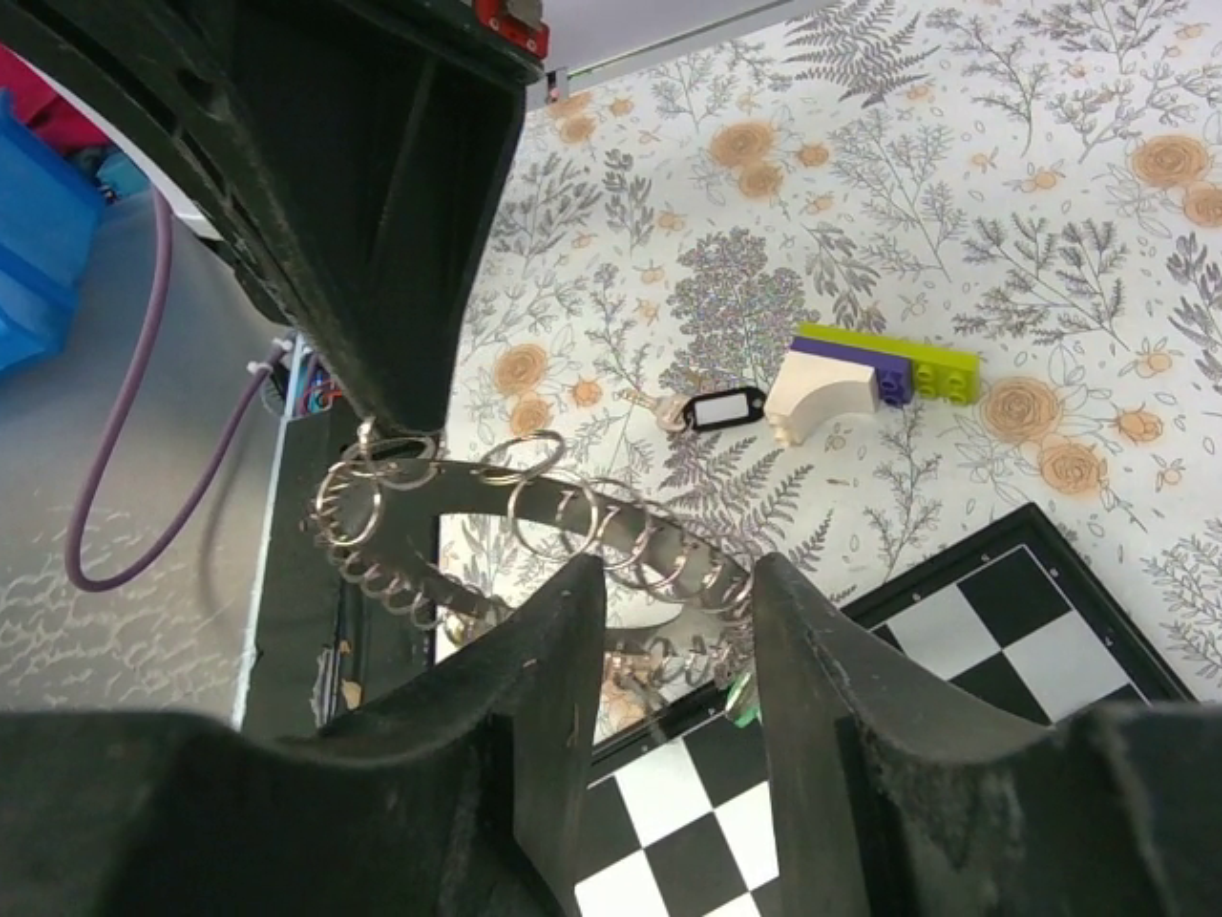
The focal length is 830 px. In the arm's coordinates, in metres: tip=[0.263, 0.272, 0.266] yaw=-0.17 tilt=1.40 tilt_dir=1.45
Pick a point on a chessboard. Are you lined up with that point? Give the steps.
Chessboard: at (1003, 616)
Where the gripper would land if lowered vertically: (852, 787)
Error right in the image ≈ 0.075 m
Error up in the image ≈ 0.064 m
Image right, in the arm's axes = (cos(yaw), sin(yaw)) = (cos(-0.17), sin(-0.17)) = (0.986, -0.169)
Image up, in the arm's axes = (-sin(yaw), cos(yaw)) = (0.169, 0.986)
Move = error right · image right + error up · image up = 0.075 · (0.986, -0.169) + 0.064 · (0.169, 0.986) = (0.085, 0.050) m
Goal = tip + move = (0.263, 0.272) + (0.085, 0.050) = (0.348, 0.322) m
Length of the move = √(0.085² + 0.050²) = 0.099 m
Lined up (within 0.02 m)? 0.099 ≥ 0.02, so no
